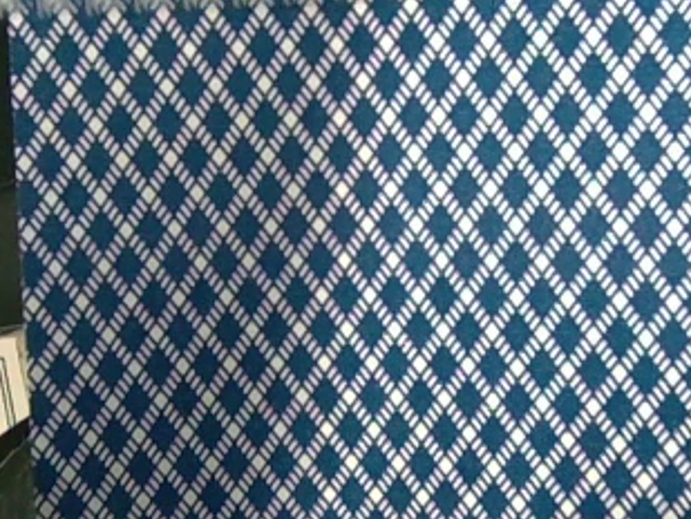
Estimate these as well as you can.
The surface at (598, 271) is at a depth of 7.2 centimeters.
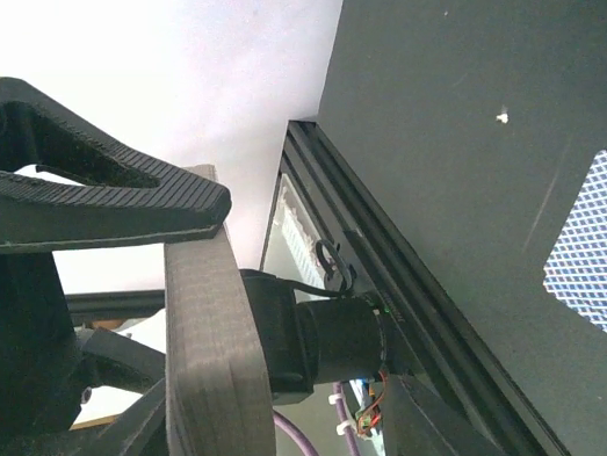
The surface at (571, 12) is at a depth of 21.4 centimeters.
